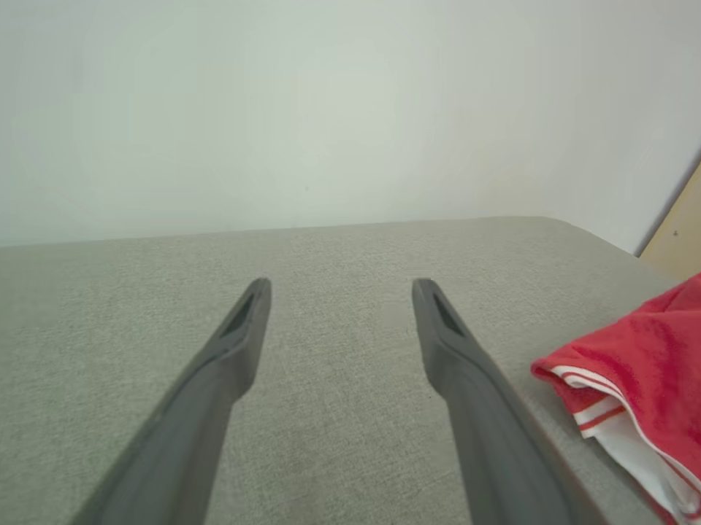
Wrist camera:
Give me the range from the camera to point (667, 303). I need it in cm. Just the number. 25.1
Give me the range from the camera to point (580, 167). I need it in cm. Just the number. 79.1
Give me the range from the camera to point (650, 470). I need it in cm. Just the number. 19.3
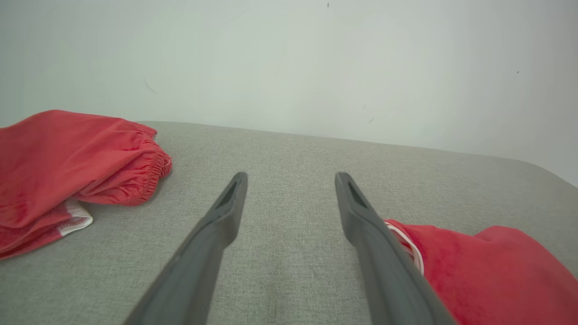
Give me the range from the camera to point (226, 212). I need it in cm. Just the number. 8.2
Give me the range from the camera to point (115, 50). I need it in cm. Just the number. 45.8
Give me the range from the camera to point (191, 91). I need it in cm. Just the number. 51.6
